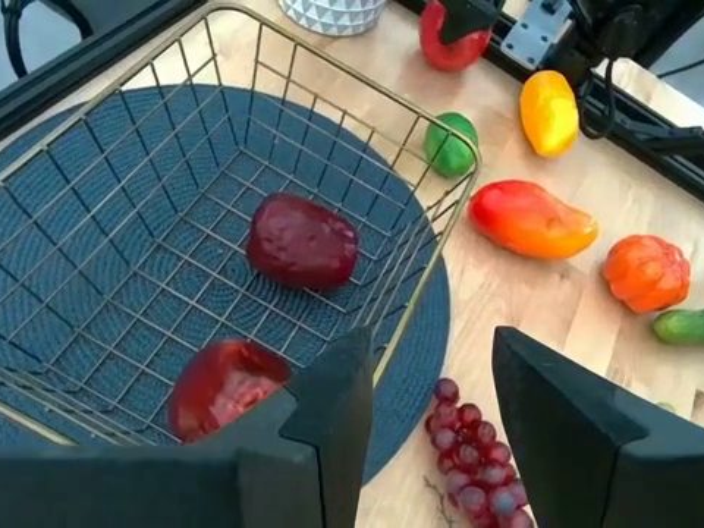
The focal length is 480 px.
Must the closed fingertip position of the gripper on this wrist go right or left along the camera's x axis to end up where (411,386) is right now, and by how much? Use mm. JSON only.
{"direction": "right", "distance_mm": 29}

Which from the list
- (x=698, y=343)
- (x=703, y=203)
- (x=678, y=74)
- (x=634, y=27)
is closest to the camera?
(x=698, y=343)

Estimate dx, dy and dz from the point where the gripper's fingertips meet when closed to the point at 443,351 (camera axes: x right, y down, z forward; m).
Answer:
(0.059, 0.053, 0.285)

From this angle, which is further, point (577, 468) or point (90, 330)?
point (90, 330)

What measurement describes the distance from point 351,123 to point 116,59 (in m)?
0.220

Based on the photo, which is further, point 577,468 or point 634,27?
point 634,27

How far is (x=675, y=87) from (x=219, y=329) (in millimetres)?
2498

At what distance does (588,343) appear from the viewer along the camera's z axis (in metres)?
0.430

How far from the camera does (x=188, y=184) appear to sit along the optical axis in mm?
411

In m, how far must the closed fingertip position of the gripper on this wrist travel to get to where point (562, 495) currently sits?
0.043

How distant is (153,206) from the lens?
394 mm

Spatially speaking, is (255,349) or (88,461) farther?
(255,349)

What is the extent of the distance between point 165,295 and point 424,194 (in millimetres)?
251

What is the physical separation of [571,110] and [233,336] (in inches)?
16.33

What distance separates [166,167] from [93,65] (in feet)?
0.381

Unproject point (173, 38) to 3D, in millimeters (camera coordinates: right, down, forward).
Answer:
(-113, -144, 312)

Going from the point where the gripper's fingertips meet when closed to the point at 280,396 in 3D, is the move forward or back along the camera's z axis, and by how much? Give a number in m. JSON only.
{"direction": "back", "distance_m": 0.036}

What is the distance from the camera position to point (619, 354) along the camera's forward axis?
0.433 meters

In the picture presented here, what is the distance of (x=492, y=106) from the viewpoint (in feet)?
1.772

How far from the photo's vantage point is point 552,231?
417 mm

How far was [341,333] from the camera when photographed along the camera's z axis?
381 millimetres

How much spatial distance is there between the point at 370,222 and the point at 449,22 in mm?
212

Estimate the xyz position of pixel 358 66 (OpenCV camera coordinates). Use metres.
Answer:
(0.008, -0.214, 0.518)

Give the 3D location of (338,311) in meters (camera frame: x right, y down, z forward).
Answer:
(-0.011, 0.039, 0.388)

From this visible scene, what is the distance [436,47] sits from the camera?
510mm

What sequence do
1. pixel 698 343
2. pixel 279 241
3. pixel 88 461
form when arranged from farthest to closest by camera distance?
pixel 698 343, pixel 279 241, pixel 88 461

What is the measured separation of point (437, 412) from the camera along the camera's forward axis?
0.343 m
